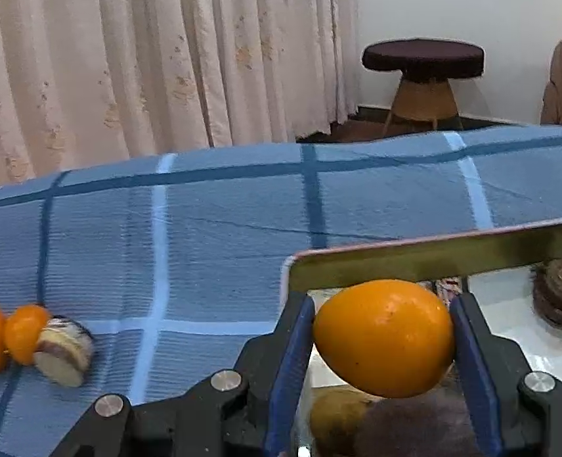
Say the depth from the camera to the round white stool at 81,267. I don't see the round white stool anywhere in the frame.
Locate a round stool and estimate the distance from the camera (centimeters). 423,75, 173.6 cm
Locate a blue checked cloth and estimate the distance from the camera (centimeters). 217,221, 25.7 cm
